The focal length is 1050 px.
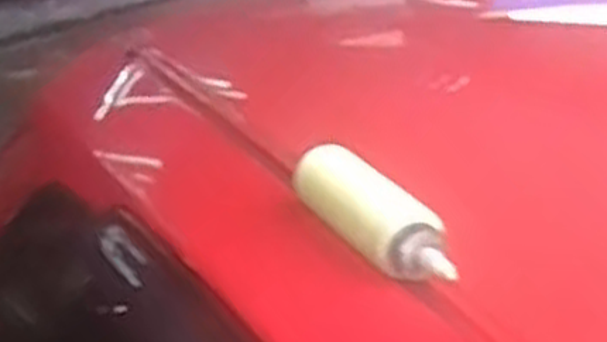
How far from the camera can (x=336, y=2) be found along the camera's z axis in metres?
2.82

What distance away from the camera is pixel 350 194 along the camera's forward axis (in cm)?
75.8

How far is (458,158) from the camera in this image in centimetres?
131.5

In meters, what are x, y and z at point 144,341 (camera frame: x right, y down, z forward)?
(-0.192, 0.206, 1.278)

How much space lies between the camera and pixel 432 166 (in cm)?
134.4

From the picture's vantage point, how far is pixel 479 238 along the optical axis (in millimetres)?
1292

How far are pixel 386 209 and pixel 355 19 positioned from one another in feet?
7.08

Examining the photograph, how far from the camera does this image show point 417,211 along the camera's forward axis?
2.405 ft

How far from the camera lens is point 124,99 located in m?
2.39

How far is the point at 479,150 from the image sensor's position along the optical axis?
50.89 inches

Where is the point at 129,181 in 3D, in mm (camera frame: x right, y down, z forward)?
(-372, 23, 2278)

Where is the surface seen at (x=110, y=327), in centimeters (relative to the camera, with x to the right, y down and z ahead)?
(-23.0, 18.7, 126.3)

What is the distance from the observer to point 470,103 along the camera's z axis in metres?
1.29
